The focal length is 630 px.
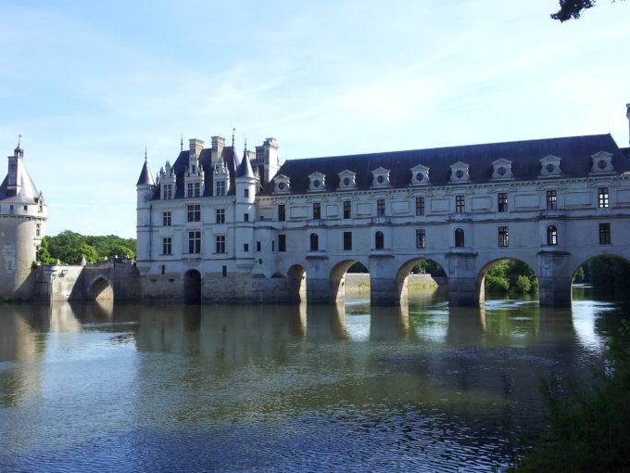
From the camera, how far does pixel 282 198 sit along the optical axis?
5341cm

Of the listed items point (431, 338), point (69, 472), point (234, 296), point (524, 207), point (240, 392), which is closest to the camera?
point (69, 472)

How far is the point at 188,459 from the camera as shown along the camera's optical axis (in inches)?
425

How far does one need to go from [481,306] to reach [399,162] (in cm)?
1348

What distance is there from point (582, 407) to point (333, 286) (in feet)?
138

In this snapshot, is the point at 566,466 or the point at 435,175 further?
the point at 435,175

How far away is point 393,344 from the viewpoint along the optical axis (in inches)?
992

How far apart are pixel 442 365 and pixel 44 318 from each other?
31322 mm

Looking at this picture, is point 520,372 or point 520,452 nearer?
point 520,452

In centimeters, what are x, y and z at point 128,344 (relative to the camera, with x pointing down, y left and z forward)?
(458, 792, 2661)

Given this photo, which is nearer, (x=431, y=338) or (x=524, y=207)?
(x=431, y=338)

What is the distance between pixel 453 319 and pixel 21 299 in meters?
43.8

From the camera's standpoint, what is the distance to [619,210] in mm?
42240

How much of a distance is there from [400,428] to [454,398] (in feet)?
9.51

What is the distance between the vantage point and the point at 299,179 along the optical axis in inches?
2140

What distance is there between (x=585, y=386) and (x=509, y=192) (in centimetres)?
3175

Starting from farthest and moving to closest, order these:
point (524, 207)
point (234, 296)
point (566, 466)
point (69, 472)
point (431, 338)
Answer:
point (234, 296) → point (524, 207) → point (431, 338) → point (69, 472) → point (566, 466)

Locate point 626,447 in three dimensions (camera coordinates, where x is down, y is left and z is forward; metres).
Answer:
(2.74, -4.06, 8.10)

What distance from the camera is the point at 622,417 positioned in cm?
932

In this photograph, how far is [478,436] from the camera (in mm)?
11568

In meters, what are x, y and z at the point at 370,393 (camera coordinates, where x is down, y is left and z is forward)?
(3.93, -1.38, 15.62)

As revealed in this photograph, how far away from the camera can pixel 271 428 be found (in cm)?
1265

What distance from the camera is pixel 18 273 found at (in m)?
60.7
